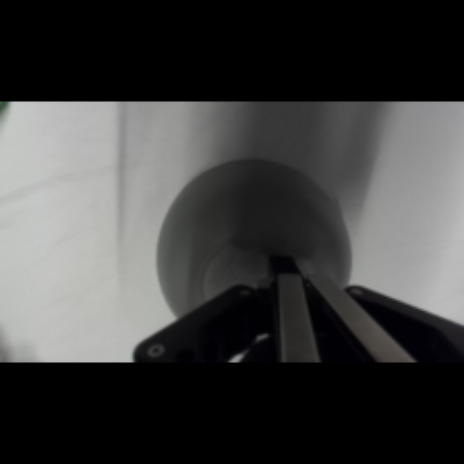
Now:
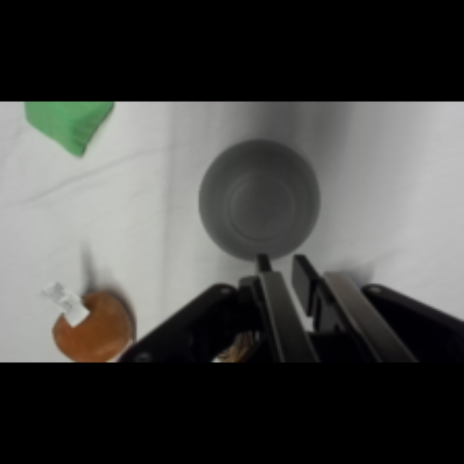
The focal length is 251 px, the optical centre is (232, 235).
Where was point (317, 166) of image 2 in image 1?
[350, 202]
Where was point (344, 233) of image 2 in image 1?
hidden
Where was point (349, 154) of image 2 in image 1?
[400, 183]
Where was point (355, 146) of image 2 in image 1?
[411, 170]
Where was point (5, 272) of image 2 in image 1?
out of view
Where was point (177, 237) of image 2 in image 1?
[129, 304]
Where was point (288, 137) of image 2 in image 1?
[305, 155]
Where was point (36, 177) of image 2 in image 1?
out of view
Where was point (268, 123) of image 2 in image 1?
[272, 131]
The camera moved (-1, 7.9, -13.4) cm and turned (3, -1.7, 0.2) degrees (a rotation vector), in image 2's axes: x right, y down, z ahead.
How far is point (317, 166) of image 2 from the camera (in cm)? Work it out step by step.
Same point in image 1: (350, 202)
Lens distortion: small
Corrected for the turn = (350, 202) rotated by (-3, 1.7, -0.2) degrees = (358, 214)
Parallax in y = 214 - 166 = 48 px
Pixels from centre = 214 - 235 = -21 px
Depth = (focal length · move down - pixels from centre · move ahead) / parallax = (251 · 7.9 - (-21) · (-13.4)) / 48 = (1982.9 - 281.4) / 48 = 1701.5 / 48 = 35.4 cm
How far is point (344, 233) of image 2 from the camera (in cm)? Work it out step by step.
Same point in image 1: hidden, so can't triangulate
Depth ≈ 37.1 cm
